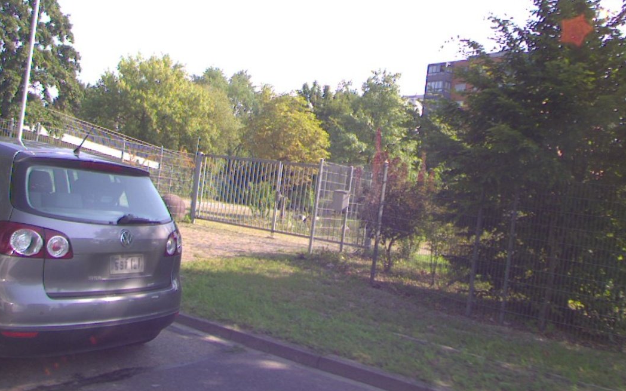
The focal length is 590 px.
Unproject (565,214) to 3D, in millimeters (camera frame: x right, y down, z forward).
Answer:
(3436, 254, 7948)

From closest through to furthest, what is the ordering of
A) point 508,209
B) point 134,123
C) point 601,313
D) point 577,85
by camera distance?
point 577,85 → point 601,313 → point 508,209 → point 134,123

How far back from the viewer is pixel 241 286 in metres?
7.85

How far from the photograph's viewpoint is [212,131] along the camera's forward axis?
5440 centimetres

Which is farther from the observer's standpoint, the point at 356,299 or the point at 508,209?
the point at 508,209

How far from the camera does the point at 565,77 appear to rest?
673cm

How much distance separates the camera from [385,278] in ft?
38.8

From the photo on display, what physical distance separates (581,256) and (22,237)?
22.8 feet

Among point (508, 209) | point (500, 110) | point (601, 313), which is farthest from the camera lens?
point (508, 209)

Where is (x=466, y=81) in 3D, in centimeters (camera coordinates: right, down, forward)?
(215, -153, 821)

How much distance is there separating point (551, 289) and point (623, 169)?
190 cm

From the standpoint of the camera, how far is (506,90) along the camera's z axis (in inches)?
345

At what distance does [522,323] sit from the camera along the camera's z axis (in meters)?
8.26

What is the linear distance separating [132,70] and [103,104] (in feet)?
14.2

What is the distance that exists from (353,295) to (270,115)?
59.5ft

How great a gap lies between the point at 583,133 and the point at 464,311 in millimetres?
3119

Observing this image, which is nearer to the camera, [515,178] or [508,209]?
[515,178]

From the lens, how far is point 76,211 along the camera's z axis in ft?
13.4

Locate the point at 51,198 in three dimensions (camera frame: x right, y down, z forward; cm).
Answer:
(-157, 2, 358)

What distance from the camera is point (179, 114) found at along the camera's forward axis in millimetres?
50488

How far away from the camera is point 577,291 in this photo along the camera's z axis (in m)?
8.31

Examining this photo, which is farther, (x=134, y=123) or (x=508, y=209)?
(x=134, y=123)

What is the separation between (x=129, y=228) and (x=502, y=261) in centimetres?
634
